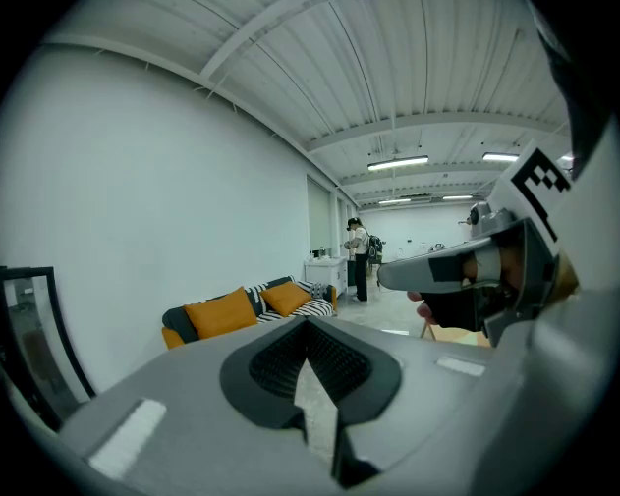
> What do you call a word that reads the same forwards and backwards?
A palindrome
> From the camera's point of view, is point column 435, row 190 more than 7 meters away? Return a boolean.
False
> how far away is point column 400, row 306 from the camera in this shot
2.31 meters.
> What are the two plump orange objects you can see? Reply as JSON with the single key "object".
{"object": "cushions"}
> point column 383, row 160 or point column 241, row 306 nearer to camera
Point column 241, row 306.
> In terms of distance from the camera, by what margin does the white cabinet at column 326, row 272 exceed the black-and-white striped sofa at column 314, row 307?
0.75 meters.
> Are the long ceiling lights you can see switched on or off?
Switched on
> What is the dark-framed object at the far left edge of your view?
Probably a mirror
